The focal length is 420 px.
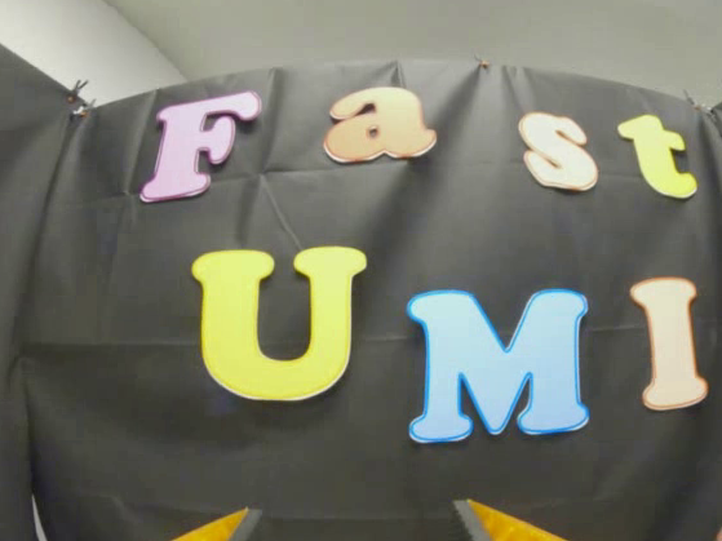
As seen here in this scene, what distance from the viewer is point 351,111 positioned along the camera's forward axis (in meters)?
0.923

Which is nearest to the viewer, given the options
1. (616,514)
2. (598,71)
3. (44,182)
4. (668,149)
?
(616,514)

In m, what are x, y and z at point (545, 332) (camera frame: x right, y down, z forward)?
(0.352, 0.122, 0.719)

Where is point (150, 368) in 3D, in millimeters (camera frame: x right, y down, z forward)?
(-441, 219, 756)

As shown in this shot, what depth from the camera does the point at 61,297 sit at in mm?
809

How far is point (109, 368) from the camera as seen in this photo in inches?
29.77

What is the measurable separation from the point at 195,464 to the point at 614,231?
3.376ft

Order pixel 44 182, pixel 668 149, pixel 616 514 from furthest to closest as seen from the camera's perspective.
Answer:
pixel 44 182, pixel 668 149, pixel 616 514

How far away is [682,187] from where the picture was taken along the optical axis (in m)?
0.754

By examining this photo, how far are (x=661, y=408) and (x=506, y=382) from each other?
36.0cm

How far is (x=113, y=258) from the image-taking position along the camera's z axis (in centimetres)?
84.4

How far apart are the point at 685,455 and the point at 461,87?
1.082 m

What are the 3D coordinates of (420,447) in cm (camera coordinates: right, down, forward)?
(11.4, 37.0, 69.4)

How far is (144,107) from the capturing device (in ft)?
3.297

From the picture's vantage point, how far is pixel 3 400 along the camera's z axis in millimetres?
659

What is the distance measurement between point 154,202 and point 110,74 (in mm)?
1596

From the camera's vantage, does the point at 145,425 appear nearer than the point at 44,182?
Yes

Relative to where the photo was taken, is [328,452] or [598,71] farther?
[598,71]

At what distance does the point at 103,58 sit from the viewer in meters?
1.650

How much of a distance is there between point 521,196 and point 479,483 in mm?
654

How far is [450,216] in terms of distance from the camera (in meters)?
0.811

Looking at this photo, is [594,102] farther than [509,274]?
Yes

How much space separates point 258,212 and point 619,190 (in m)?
0.797
